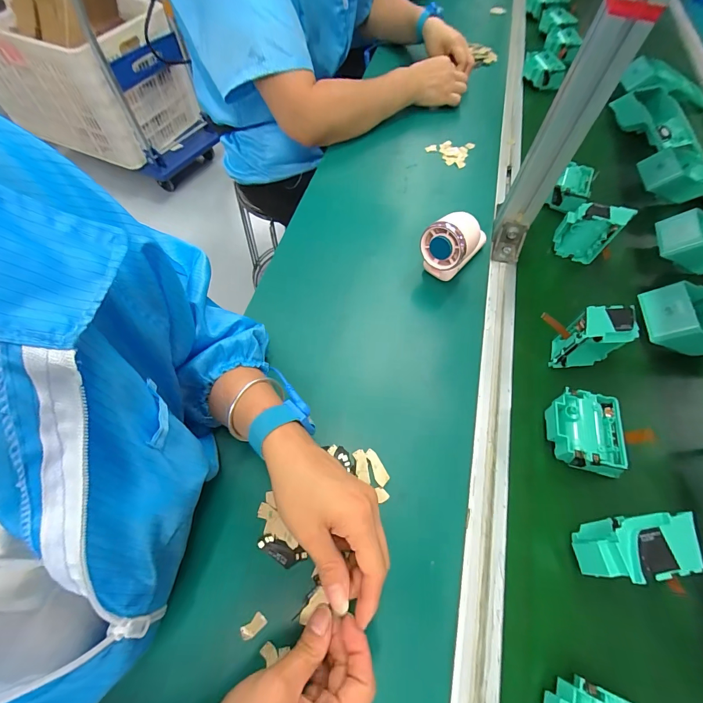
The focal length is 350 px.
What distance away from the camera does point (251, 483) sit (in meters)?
0.376

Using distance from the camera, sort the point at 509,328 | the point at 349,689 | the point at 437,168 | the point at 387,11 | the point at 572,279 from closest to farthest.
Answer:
the point at 349,689
the point at 509,328
the point at 572,279
the point at 437,168
the point at 387,11

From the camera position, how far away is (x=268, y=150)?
75.7 cm

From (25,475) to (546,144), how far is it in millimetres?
546

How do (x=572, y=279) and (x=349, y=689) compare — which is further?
(x=572, y=279)

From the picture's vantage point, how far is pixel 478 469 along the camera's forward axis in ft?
1.167

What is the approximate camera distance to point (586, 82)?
353 millimetres

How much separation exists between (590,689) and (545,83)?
0.994m

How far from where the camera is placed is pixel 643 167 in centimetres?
59.0

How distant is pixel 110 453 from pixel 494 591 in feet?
1.070

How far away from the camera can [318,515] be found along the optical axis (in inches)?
9.44

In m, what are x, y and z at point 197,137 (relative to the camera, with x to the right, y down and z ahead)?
(-0.706, -0.984, 1.588)

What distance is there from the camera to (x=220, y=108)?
716mm

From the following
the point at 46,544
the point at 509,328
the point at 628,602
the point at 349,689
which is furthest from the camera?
the point at 509,328

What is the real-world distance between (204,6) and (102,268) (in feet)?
2.148

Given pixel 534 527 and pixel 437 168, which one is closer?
pixel 534 527

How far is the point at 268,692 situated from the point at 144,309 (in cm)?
25.6

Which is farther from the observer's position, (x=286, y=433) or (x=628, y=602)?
(x=628, y=602)

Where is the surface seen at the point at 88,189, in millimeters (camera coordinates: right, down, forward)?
(-148, -91, 194)

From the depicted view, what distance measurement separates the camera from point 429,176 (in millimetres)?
600

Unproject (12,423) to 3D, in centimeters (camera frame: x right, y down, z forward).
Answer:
(-13.9, 2.9, 14.1)

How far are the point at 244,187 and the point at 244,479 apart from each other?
73.9 cm

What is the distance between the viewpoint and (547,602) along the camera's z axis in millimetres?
316
